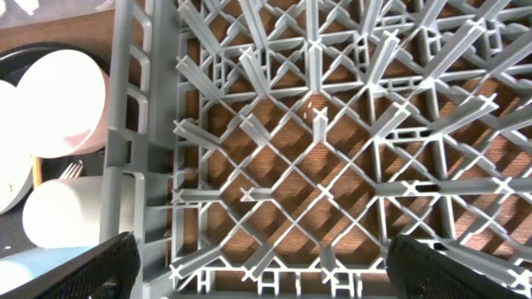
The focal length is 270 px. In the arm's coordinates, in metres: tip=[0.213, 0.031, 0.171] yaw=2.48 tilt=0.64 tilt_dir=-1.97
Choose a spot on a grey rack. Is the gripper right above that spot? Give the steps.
Grey rack: at (464, 36)
Spot straight below the gripper: (297, 217)
Gap right in the image ≈ 0.123 m
Gap up in the image ≈ 0.129 m
Image right, in the arm's axes = (cos(yaw), sin(yaw)) = (cos(2.48), sin(2.48)) = (-0.789, 0.614)
Image up, in the arm's axes = (-sin(yaw), cos(yaw)) = (-0.614, -0.789)
Move = gap right × image right + gap up × image up = 0.123 × (-0.789, 0.614) + 0.129 × (-0.614, -0.789) = (-0.176, -0.026) m
Target = tip + move = (0.213, 0.031) + (-0.176, -0.026) = (0.037, 0.005) m
Distance to move = √((-0.176)² + (-0.026)²) = 0.178 m
Lined up (within 0.02 m)? 0.178 ≥ 0.02, so no
